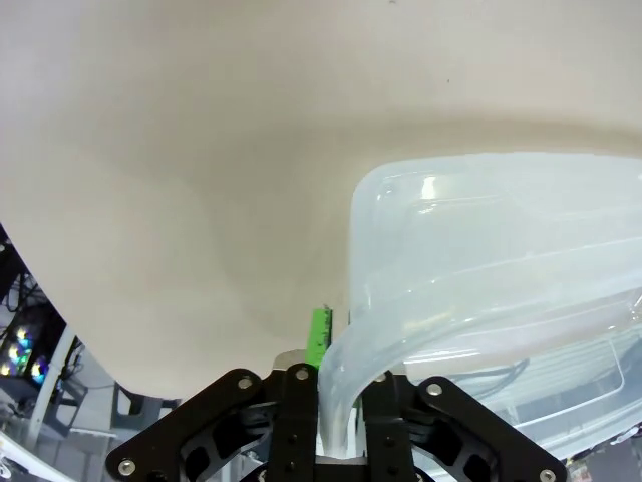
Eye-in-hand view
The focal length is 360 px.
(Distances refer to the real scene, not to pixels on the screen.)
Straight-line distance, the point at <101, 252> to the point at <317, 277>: 12 cm.
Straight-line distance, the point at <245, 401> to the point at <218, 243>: 10 cm.
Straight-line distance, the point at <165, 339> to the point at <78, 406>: 273 cm.
